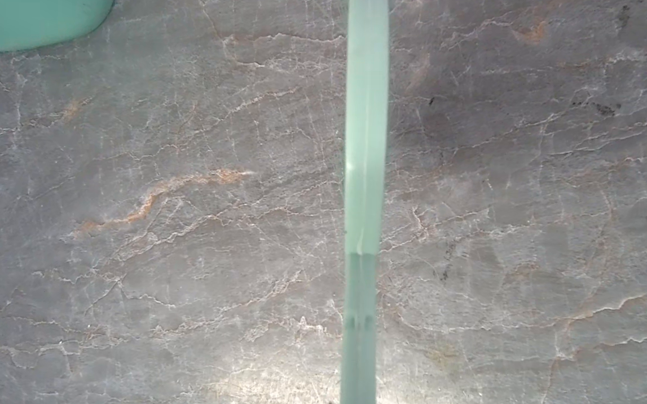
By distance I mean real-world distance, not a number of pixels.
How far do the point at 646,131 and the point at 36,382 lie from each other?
51.5 centimetres

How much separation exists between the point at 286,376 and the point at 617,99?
0.287m

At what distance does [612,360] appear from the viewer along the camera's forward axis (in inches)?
8.67

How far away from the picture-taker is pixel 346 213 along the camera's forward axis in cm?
9.9

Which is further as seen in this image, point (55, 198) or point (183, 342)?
point (55, 198)

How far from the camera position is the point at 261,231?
11.73 inches

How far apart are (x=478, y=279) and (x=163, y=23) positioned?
1.041ft

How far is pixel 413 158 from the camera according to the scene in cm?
26.6

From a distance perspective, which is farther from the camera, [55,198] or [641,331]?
[55,198]

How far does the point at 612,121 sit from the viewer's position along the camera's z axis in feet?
0.752

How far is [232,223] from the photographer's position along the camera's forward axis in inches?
12.05

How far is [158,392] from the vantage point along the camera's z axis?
12.50 inches

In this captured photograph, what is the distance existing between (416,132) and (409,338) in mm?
136

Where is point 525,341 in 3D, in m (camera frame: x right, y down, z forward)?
(0.133, 0.086, 0.236)

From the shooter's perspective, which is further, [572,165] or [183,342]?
[183,342]

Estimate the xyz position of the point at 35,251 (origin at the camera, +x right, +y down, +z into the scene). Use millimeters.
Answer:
(-260, 43, 366)

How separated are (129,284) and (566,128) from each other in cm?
35.2

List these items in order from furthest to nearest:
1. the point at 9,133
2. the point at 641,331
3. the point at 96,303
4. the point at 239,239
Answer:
the point at 9,133 > the point at 96,303 > the point at 239,239 > the point at 641,331

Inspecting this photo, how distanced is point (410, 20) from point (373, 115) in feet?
0.703

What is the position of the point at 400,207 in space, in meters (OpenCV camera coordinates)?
(0.056, 0.004, 0.266)

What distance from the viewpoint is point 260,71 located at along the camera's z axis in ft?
1.007

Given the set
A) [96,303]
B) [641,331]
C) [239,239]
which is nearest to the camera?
[641,331]

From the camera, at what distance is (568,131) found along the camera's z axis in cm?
23.7
